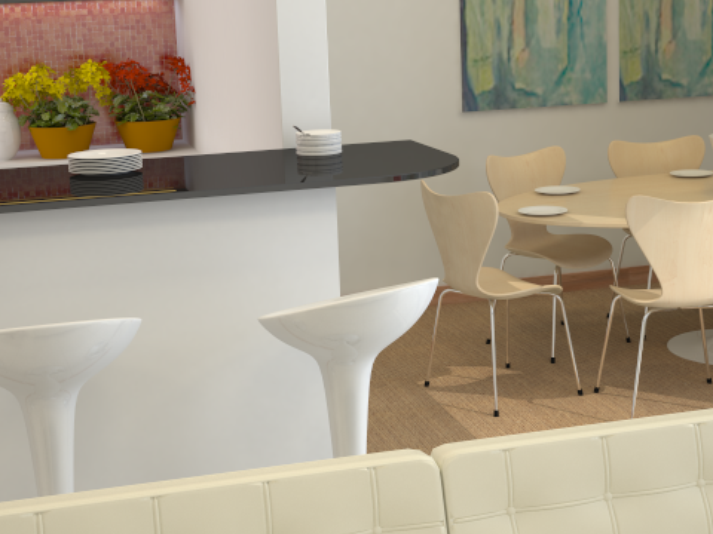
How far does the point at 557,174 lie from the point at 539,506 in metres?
4.24

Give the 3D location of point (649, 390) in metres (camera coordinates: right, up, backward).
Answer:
(1.22, -0.51, -5.52)

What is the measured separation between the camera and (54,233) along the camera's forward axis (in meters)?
3.40

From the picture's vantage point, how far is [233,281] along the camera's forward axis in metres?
3.55

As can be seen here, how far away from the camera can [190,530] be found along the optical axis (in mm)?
2143

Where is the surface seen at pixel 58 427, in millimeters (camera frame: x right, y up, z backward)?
(-698, -376, -3101)

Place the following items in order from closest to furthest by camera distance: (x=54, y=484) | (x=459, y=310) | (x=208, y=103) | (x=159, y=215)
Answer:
(x=54, y=484) < (x=159, y=215) < (x=208, y=103) < (x=459, y=310)

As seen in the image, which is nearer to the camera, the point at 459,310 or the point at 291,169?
the point at 291,169

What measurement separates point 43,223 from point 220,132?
6.68 feet

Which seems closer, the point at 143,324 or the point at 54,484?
the point at 54,484

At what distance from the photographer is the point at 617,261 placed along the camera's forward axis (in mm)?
7319

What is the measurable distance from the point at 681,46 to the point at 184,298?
14.6 feet

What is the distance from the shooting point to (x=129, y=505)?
6.97ft

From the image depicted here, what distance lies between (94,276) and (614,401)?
266cm

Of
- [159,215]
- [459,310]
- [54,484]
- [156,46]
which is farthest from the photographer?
[459,310]

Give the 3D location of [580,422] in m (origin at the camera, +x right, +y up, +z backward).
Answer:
(0.87, -0.60, -5.17)

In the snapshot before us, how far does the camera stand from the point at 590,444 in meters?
2.32

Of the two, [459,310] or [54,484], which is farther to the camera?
[459,310]

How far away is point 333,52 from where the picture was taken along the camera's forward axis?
6.67m

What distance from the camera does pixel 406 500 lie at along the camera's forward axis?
2.23m

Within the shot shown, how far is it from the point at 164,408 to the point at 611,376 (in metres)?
2.71

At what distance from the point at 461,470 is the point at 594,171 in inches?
201

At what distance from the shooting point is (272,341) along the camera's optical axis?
362 centimetres
